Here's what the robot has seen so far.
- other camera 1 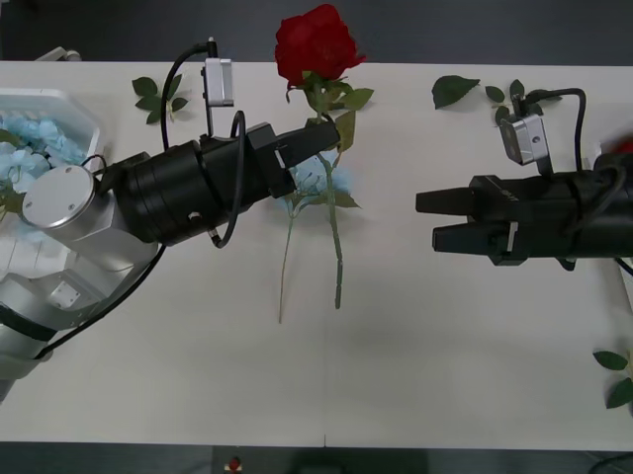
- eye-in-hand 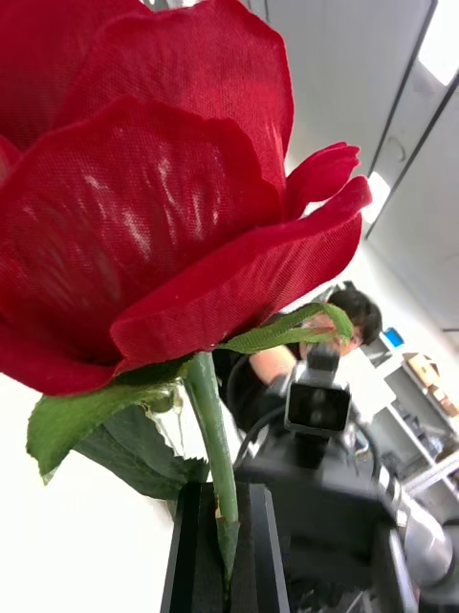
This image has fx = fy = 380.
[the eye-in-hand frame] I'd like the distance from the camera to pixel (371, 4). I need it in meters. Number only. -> 2.56
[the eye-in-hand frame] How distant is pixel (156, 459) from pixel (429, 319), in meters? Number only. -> 5.71
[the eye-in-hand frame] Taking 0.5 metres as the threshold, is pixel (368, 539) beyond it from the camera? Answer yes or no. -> No
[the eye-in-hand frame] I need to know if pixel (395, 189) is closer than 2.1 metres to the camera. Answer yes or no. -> No
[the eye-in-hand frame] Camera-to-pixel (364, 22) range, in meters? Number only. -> 2.72
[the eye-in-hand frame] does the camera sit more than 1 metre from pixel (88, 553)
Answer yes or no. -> No
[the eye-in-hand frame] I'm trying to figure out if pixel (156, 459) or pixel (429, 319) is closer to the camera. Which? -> pixel (156, 459)
